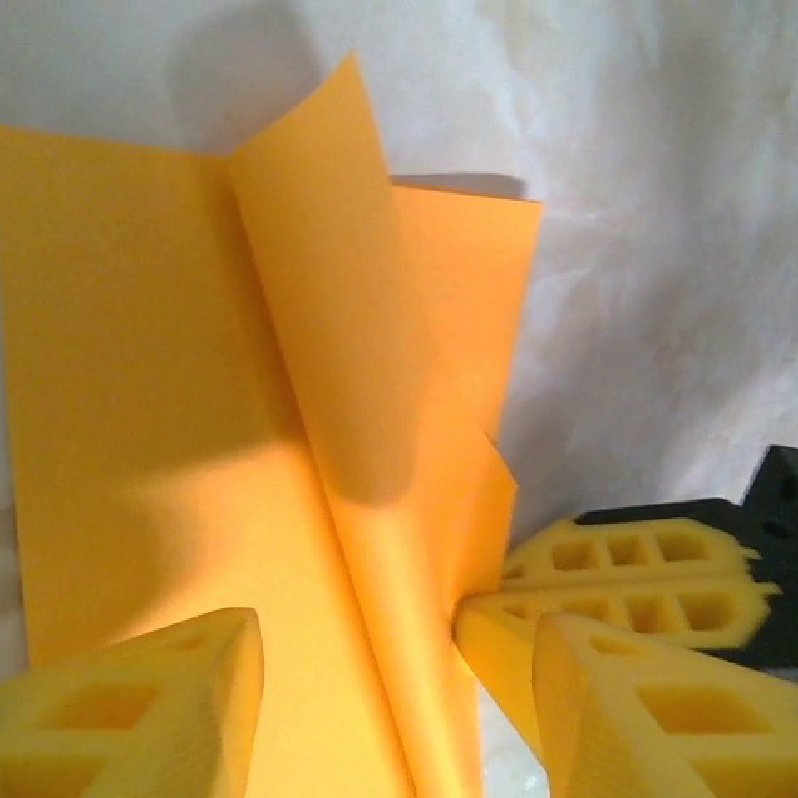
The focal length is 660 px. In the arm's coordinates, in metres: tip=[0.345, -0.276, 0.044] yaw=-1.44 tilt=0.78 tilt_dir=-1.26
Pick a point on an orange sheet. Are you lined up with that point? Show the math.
Orange sheet: at (173, 497)
Going straight down, the gripper lands at: (284, 564)
Error right in the picture ≈ -0.018 m
Error up in the picture ≈ 0.018 m
Picture right, in the arm's axes = (cos(yaw), sin(yaw)) = (cos(-1.44), sin(-1.44)) = (0.130, -0.991)
Picture up, in the arm's axes = (-sin(yaw), cos(yaw)) = (0.991, 0.130)
Move = error right · picture right + error up · picture up = -0.018 · (0.130, -0.991) + 0.018 · (0.991, 0.130) = (0.015, 0.020) m
New position = tip + move = (0.345, -0.276) + (0.015, 0.020) = (0.360, -0.256) m
Distance to move = √(0.015² + 0.020²) = 0.025 m
Lined up (within 0.02 m)? 0.025 ≥ 0.02, so no
